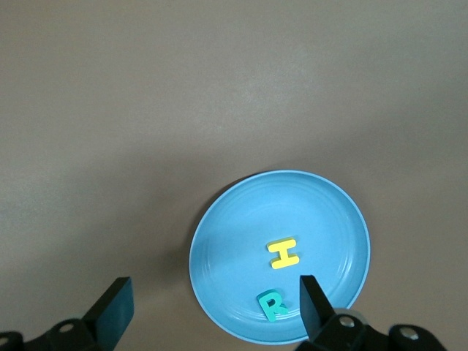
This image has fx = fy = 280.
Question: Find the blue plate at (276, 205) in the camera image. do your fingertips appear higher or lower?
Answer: Lower.

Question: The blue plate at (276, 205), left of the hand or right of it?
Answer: right

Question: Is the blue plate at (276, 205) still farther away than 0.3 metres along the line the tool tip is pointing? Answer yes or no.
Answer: No.

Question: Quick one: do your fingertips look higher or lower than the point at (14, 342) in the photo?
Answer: Higher.

